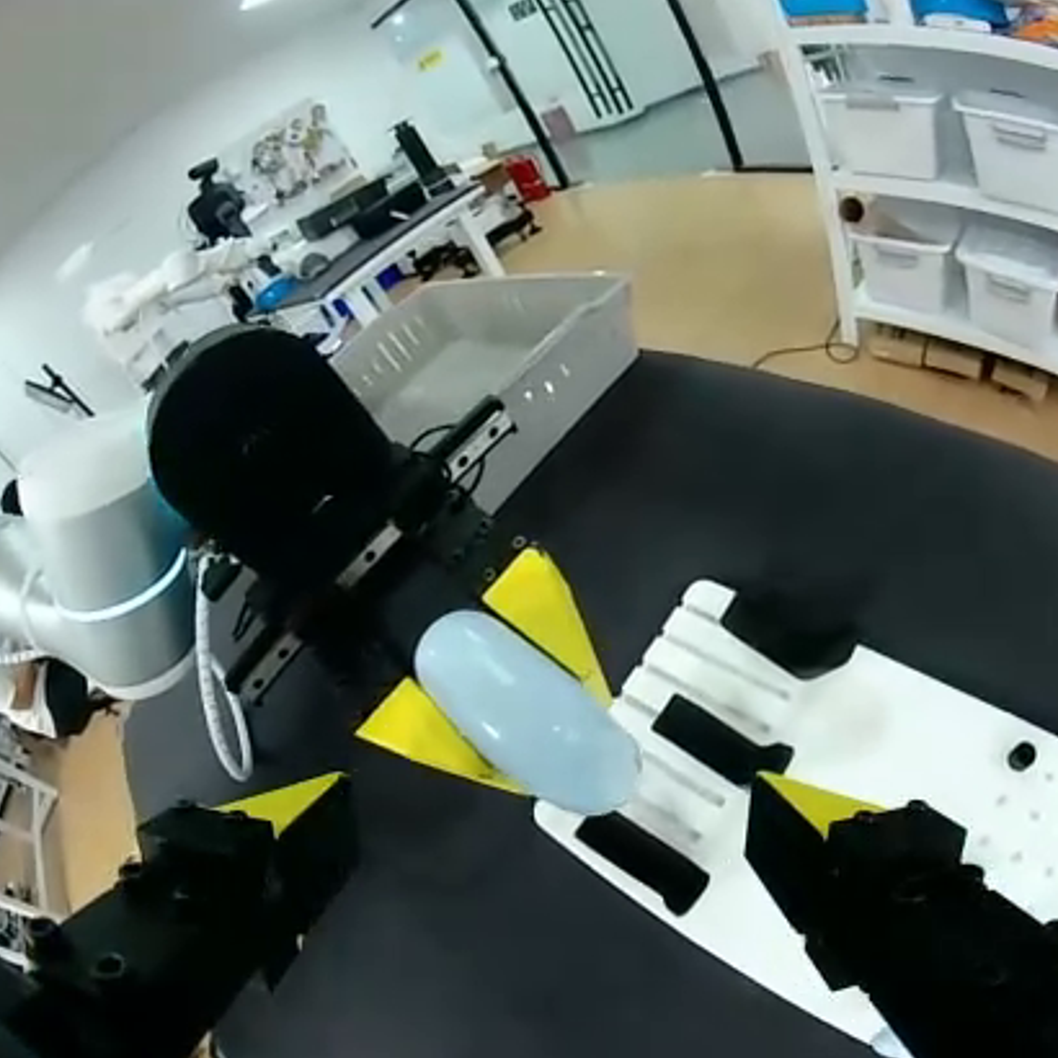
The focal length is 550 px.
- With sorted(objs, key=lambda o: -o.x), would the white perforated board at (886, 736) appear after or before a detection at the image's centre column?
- before
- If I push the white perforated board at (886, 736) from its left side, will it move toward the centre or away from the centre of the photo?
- away from the centre
